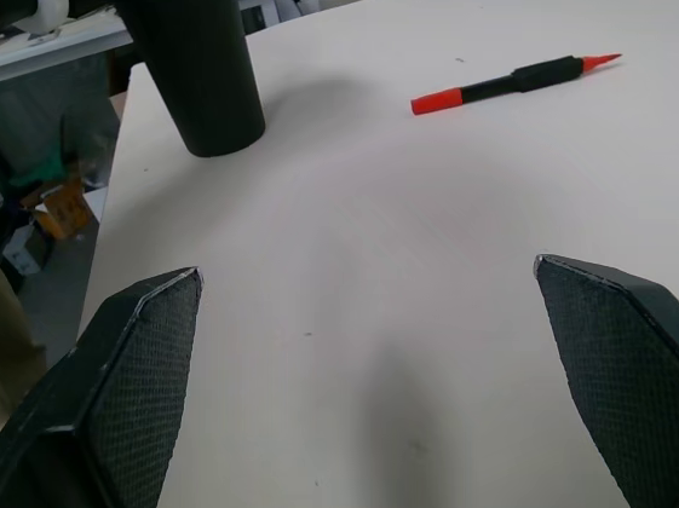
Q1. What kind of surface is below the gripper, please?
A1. A plain, whitish tabletop.

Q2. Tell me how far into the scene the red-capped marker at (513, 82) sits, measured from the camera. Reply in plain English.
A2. From the lens, the red-capped marker at (513, 82) is about 31.3 cm away.

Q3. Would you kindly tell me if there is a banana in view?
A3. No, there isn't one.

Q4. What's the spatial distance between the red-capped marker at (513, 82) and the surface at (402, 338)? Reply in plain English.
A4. distance from the red-capped marker at (513, 82) to the surface at (402, 338) is roughly 21.7 cm

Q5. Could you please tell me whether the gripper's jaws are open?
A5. Yes, the gripper's jaws are wide apart.

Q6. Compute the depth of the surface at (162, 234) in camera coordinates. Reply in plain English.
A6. The z-distance from the camera to the surface at (162, 234) is 27.0 cm.

